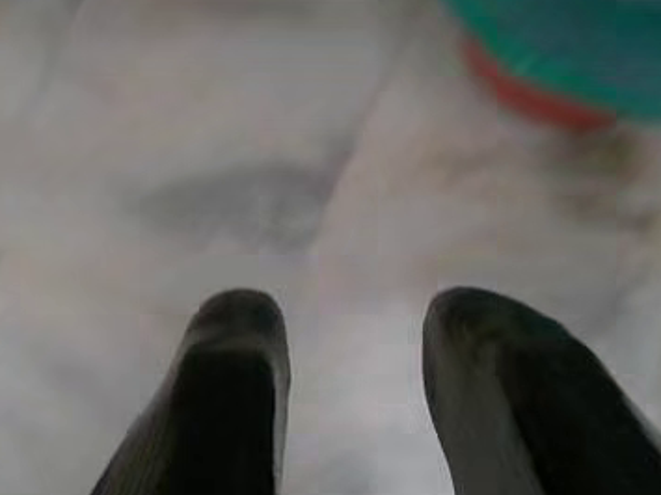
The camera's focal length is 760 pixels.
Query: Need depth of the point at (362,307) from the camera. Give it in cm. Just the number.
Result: 67
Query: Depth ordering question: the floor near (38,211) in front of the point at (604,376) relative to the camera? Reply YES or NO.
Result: NO
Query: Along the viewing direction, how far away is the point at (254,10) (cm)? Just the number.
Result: 80
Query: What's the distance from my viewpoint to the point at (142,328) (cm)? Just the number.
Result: 67
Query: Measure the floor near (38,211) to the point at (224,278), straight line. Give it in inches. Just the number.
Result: 8
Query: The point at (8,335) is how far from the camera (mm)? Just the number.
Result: 672
